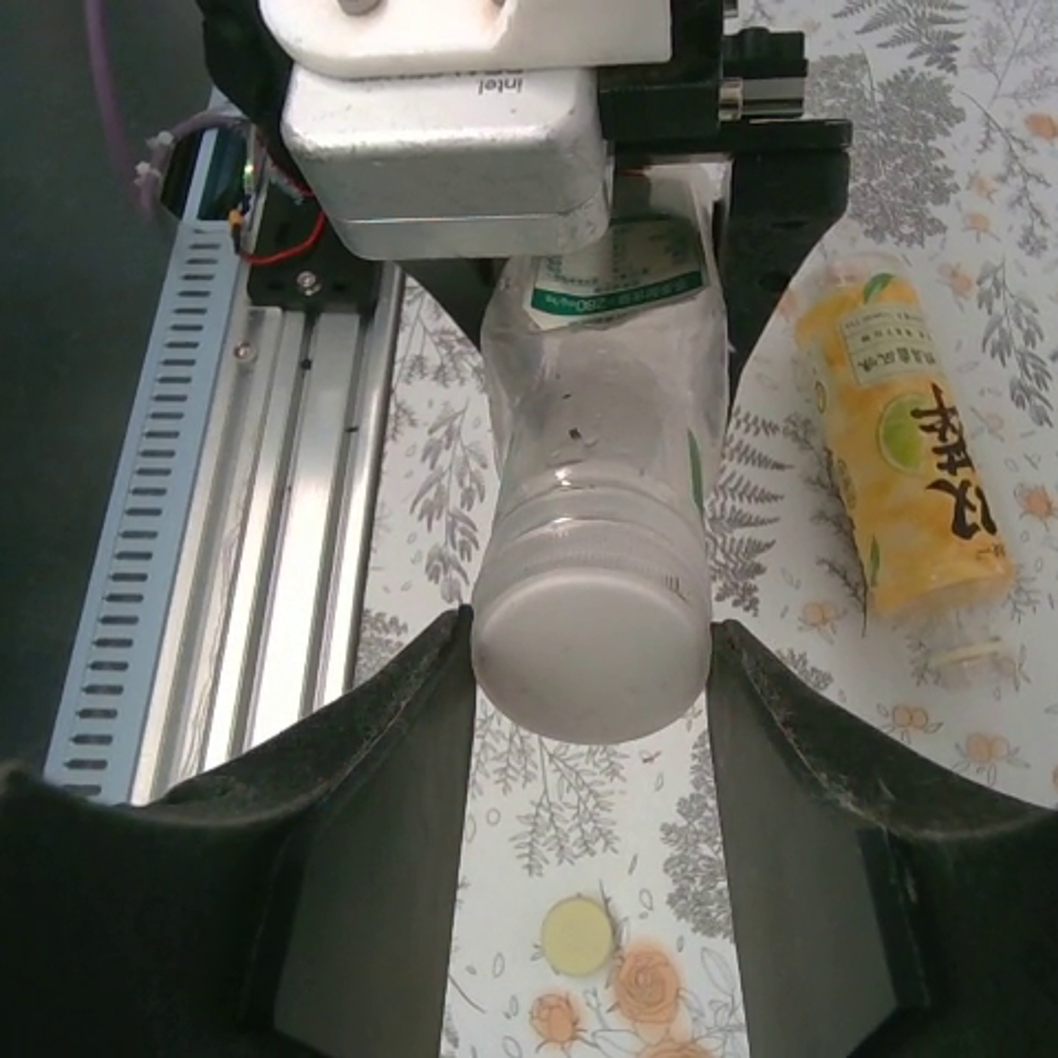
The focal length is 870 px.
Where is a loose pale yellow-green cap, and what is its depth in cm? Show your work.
Location: (578, 935)
Edges: (541, 935), (613, 935)
Size in the image = 613 - 541 = 72 px
Real size ≈ 3.1 cm
Depth = focal length · real size / size in the image = 870 · 3.1 / 72 = 37.5 cm
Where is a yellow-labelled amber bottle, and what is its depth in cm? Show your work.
Location: (904, 474)
Edges: (838, 489), (966, 447)
Size in the image = √((966 - 838)² + (489 - 447)²) = 135 px
Real size ≈ 5.9 cm
Depth = focal length · real size / size in the image = 870 · 5.9 / 135 = 38.0 cm
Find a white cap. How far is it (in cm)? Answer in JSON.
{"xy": [589, 651], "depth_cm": 13.7}
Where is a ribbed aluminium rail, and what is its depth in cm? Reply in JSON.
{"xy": [225, 574], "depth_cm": 42.0}
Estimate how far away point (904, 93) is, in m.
0.55
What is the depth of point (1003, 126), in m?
0.54
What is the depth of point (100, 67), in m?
0.54
